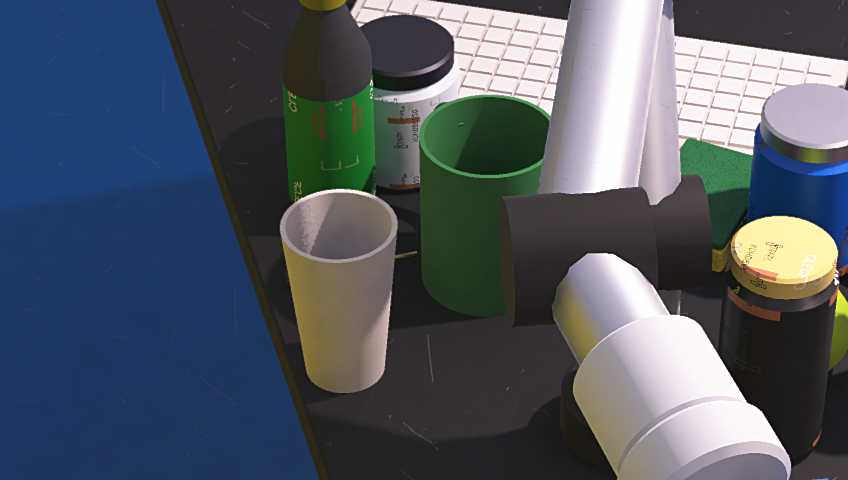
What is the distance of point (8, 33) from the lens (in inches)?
114.33

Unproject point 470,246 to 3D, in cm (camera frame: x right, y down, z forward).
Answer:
(2.8, 0.4, 149.1)

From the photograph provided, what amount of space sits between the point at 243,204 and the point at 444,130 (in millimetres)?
168

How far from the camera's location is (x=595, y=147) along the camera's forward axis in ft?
3.933

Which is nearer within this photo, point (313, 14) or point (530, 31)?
point (313, 14)

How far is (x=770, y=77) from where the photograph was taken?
1691mm

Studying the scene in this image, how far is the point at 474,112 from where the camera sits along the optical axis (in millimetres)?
1526

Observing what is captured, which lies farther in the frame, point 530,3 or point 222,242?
point 222,242

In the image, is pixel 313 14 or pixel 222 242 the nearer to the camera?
pixel 313 14

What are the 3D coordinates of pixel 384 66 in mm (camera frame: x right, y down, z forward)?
(-25, -112, 1570)

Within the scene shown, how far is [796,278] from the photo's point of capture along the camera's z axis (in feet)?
4.368

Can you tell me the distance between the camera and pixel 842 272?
5.052 feet

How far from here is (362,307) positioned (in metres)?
1.425

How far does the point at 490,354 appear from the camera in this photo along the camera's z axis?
1498 millimetres

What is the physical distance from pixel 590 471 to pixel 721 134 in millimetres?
320

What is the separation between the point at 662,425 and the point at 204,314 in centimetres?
146.5

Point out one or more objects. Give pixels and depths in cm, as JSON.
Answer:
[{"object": "jar", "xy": [781, 324], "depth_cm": 134.6}]

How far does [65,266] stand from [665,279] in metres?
1.331
